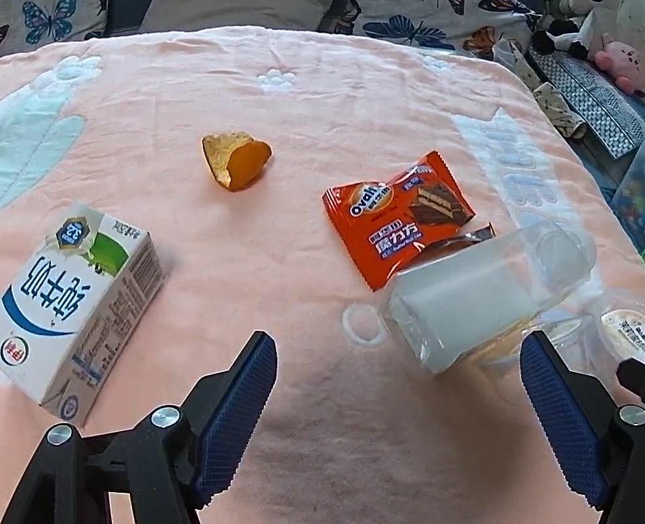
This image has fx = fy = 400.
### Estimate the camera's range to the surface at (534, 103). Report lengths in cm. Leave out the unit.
43.1

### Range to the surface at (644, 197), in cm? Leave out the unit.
69.7

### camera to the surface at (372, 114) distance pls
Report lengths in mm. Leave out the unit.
356

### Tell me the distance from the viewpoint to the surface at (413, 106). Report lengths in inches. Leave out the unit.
14.8

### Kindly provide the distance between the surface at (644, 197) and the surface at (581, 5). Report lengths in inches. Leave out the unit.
27.5

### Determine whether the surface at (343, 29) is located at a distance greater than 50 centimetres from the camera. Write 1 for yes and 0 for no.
1

